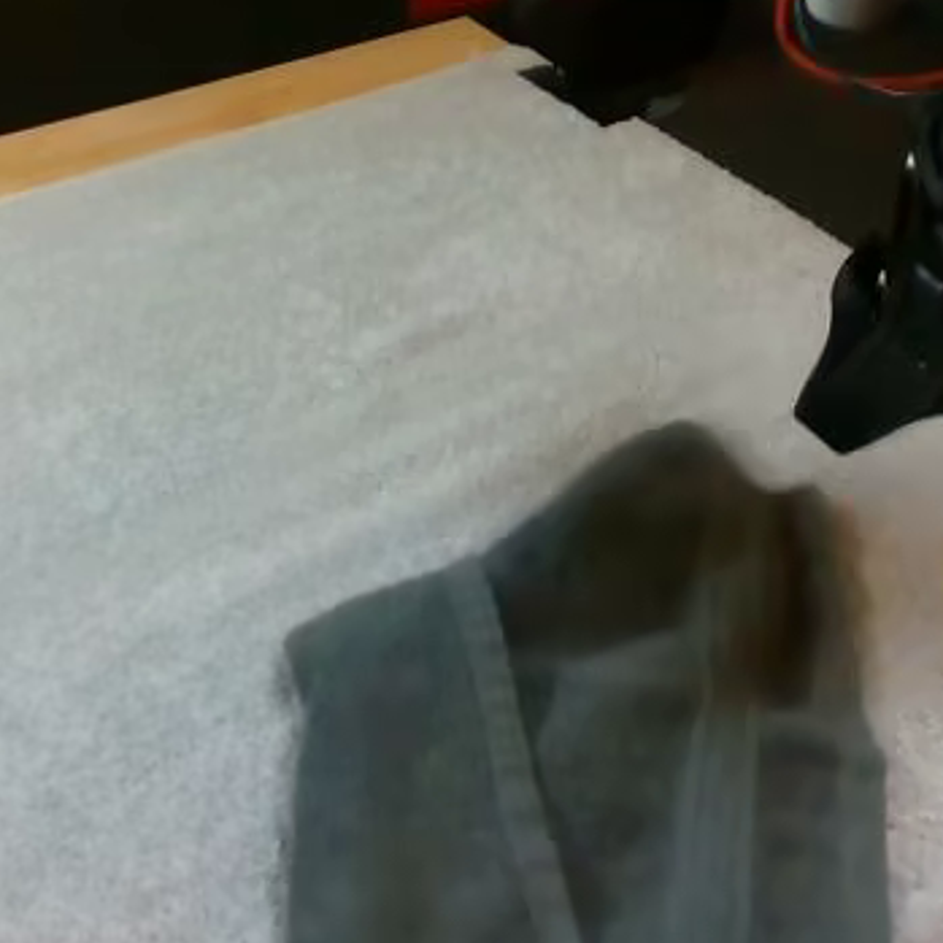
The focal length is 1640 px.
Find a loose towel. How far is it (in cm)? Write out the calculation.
Location: (636, 830)
Opposite edges: (295, 760), (882, 760)
Size in the image = 882 - 295 = 587 px
Actual size ~ 18.1 cm
Depth = focal length * actual size / size in the image = 1640 * 18.1 / 587 = 50.6 cm
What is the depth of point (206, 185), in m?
0.700
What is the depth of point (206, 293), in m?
0.644
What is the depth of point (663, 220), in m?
0.744
